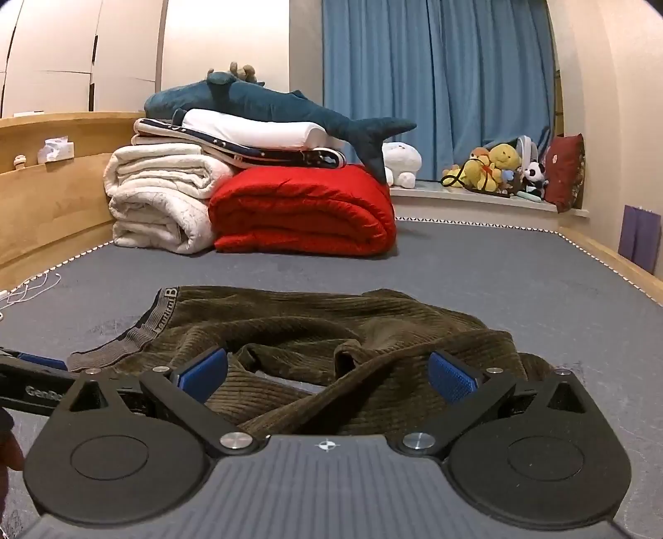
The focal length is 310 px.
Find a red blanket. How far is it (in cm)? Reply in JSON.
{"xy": [268, 208], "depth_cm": 90.9}
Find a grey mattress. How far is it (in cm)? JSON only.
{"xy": [567, 309], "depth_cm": 55.7}
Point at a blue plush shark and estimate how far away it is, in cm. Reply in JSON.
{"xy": [222, 92], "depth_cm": 103.5}
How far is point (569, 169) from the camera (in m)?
1.078
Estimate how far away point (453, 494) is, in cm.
3.9
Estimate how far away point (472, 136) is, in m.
1.720
